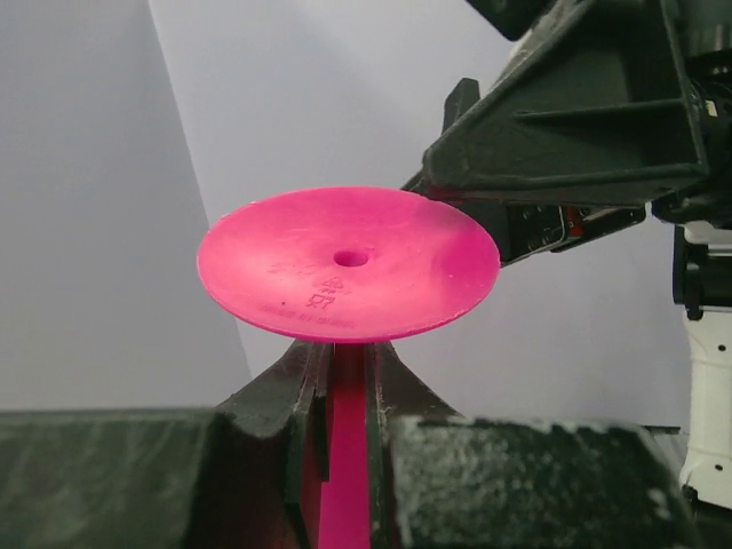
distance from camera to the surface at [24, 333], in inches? 22.4
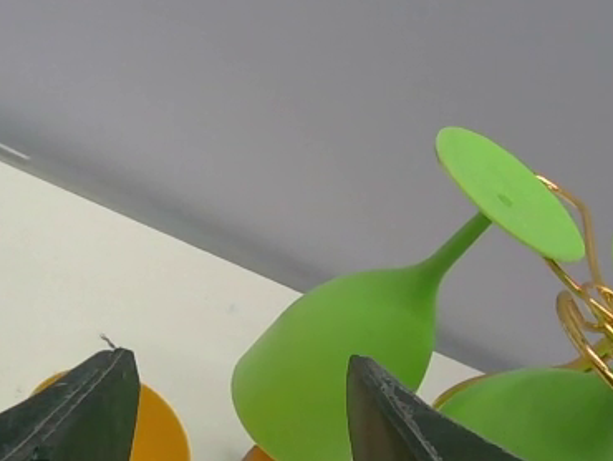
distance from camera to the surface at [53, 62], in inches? 24.8
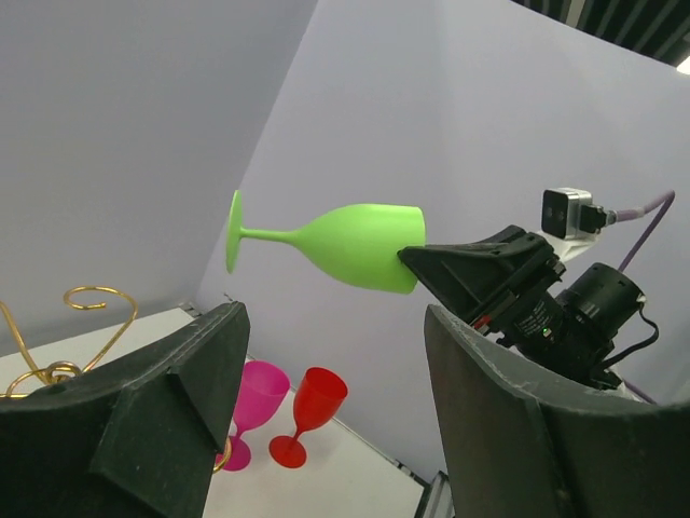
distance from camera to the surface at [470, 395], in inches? 3.6
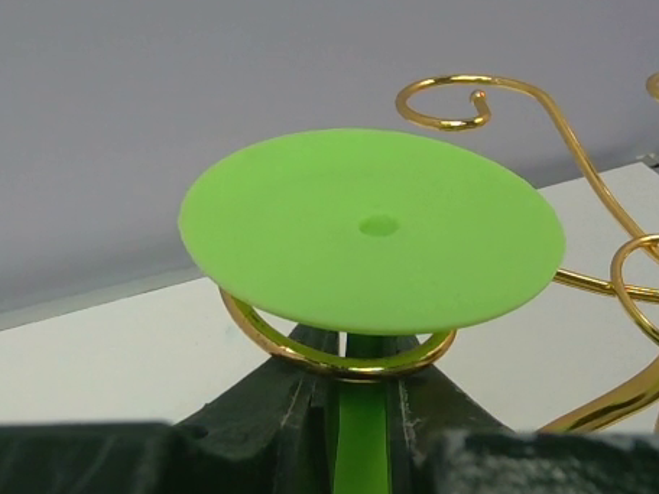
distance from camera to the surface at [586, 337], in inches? 21.5
